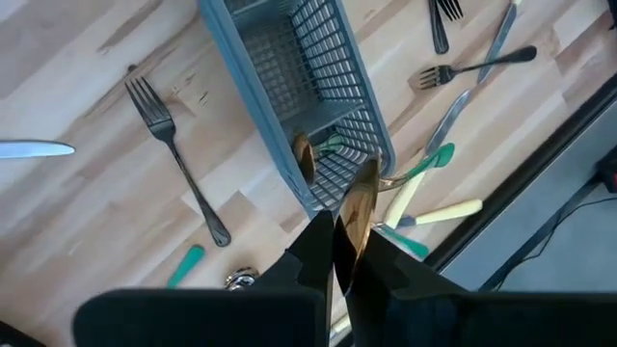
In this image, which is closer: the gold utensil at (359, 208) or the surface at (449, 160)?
the gold utensil at (359, 208)
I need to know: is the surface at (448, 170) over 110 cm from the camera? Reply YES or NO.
NO
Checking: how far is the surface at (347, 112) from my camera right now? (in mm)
271 mm
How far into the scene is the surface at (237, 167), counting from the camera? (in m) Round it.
0.36 m
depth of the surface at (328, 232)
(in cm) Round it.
9 cm
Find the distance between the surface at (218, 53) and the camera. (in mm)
333 mm
